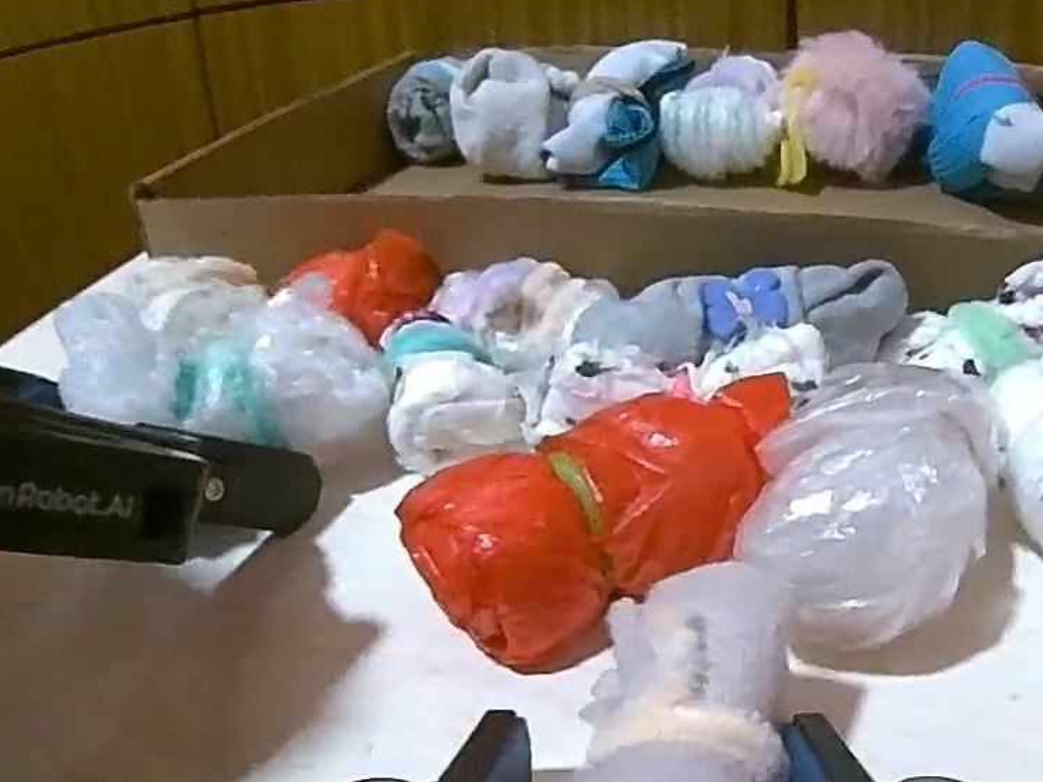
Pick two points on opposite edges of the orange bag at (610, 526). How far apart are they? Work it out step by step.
Physical size: about 6.1 cm
Endpoints: (433, 593), (762, 470)
Apparent size = sqrt((762 - 433)^2 + (593 - 470)^2) = 351 px
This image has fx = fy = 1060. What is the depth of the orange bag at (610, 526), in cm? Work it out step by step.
Distance = focal length * physical size / apparent size = 1060 * 6.1 / 351 = 18.4 cm
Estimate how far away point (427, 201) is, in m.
0.274
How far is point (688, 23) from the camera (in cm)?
45.1
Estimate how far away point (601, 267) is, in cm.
26.9
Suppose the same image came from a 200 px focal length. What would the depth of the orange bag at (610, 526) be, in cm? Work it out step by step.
Distance = focal length * physical size / apparent size = 200 * 6.1 / 351 = 3.5 cm
